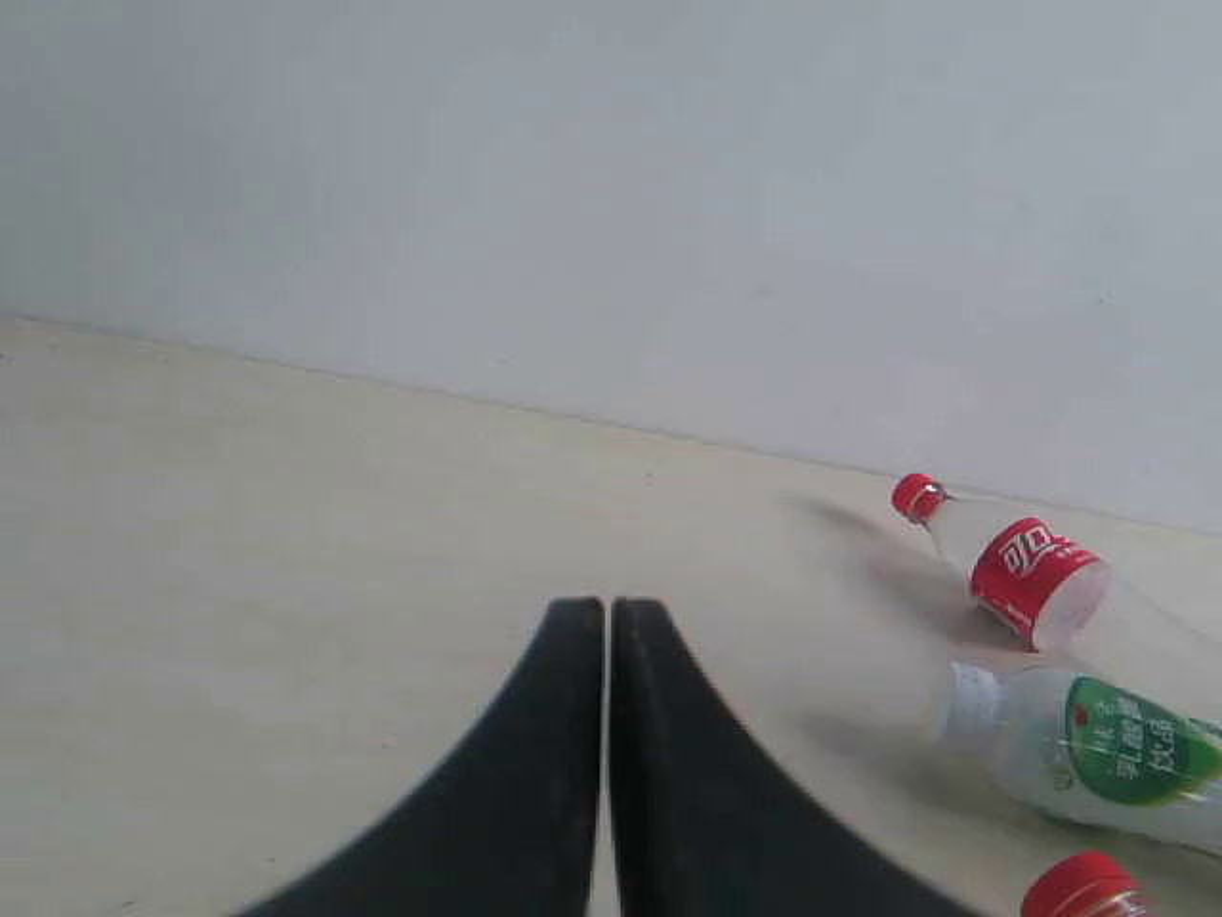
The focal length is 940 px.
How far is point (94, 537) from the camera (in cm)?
46.6
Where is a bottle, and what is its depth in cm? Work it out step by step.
Location: (1075, 746)
Edge pixels: (1069, 818), (1103, 683)
Span in the image = sqrt((1103 - 1069)^2 + (818 - 683)^2) = 139 px
Actual span ≈ 5.7 cm
Distance = focal length * actual span / span in the image = 940 * 5.7 / 139 = 38.5 cm
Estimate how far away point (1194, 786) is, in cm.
37.5
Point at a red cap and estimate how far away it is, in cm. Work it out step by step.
Location: (919, 495)
Edge pixels: (901, 514), (933, 478)
Span in the image = sqrt((933 - 901)^2 + (514 - 478)^2) = 48 px
Actual span ≈ 3.1 cm
Distance = focal length * actual span / span in the image = 940 * 3.1 / 48 = 60.7 cm
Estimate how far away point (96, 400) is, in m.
0.588
